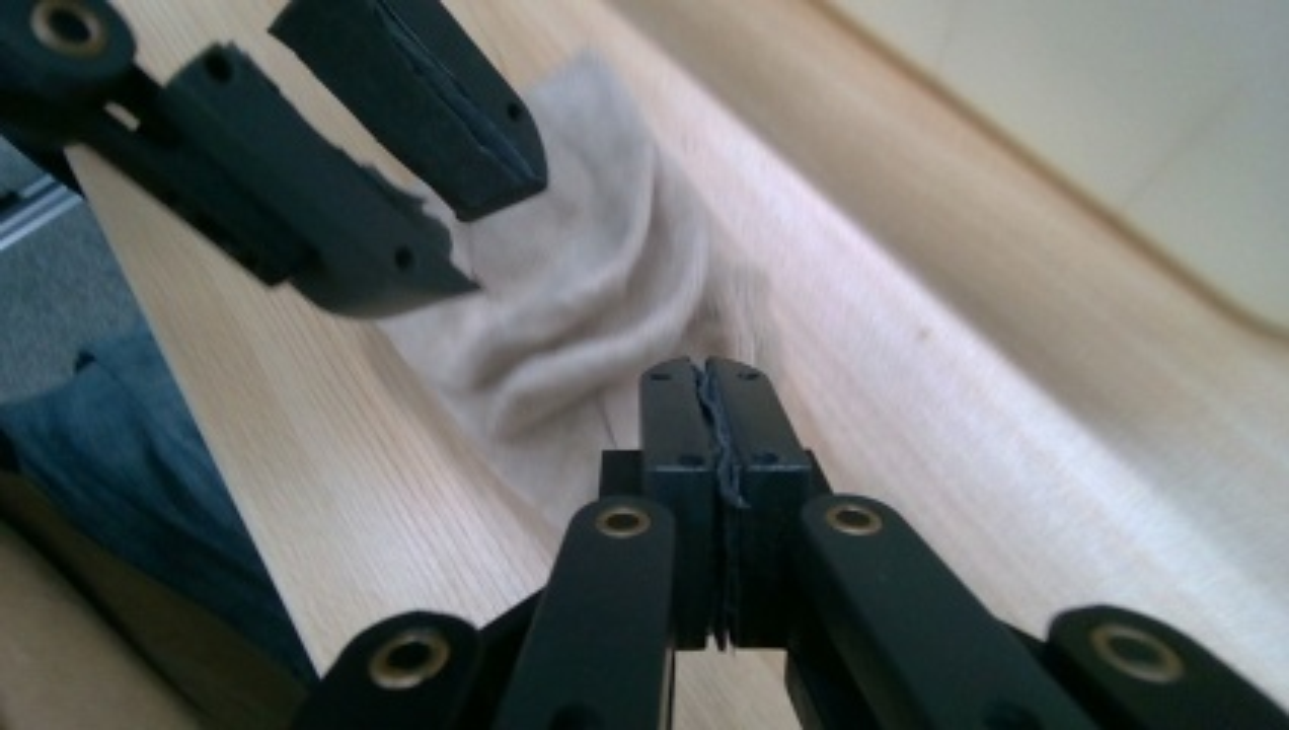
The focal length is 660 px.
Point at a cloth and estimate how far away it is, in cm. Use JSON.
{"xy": [615, 296], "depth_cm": 14.8}
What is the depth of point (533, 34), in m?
0.212
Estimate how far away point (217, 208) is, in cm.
7.9
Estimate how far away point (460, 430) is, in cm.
16.7
